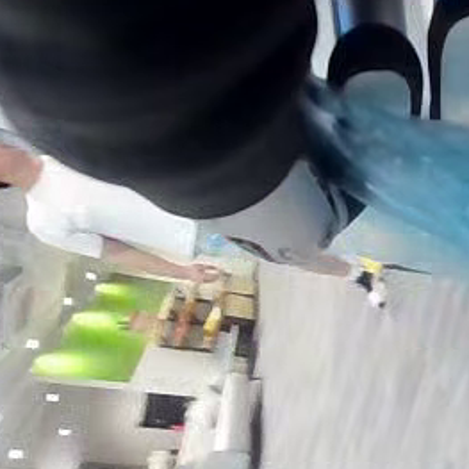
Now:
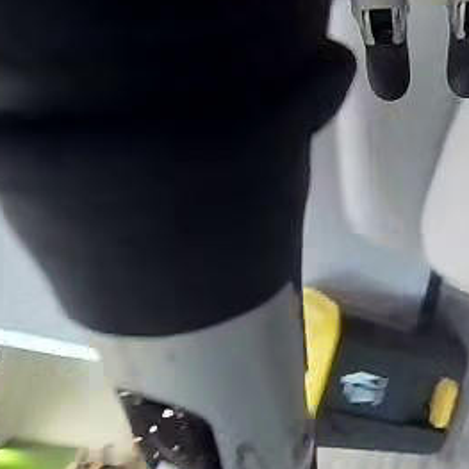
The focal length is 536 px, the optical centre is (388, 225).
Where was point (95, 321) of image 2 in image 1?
on the gripper
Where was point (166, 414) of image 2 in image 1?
on the gripper
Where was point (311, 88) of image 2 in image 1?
on the gripper
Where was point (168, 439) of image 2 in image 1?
on the gripper
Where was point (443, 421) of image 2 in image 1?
out of view
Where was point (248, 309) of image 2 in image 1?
on the gripper
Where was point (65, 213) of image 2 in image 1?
on the gripper
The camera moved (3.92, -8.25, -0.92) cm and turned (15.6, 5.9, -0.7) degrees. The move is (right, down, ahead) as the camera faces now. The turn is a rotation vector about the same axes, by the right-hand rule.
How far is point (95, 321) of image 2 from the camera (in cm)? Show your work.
In image 1: it moves with the camera, so can't triangulate
Depth by eye ≈ 6.0 cm
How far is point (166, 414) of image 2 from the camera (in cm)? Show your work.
In image 1: it moves with the camera, so can't triangulate
Depth by eye ≈ 6.8 cm
